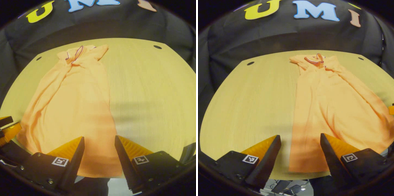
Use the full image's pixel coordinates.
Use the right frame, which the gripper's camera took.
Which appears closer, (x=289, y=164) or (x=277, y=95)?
(x=289, y=164)

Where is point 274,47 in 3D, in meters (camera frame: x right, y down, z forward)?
(-0.179, -0.478, 0.598)

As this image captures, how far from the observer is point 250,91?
0.29m

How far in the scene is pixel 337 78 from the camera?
30.9 cm

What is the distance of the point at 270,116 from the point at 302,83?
0.16 m

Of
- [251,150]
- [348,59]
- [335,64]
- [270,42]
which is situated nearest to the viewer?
[251,150]

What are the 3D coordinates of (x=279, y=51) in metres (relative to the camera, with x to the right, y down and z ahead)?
(-0.144, -0.449, 0.627)

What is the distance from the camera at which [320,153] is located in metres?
0.14

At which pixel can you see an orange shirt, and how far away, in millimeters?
[331,109], 212 millimeters

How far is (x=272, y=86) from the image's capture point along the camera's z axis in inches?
11.94

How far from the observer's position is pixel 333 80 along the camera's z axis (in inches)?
11.65

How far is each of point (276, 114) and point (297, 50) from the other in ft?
2.15

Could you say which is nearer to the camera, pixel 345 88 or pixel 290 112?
pixel 290 112

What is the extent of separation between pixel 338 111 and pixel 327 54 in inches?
20.88

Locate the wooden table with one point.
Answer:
(247, 103)

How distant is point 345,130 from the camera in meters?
0.16

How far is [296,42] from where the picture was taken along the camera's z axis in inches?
22.70

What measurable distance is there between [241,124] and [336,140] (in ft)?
0.76

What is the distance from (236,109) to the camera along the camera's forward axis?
239 mm
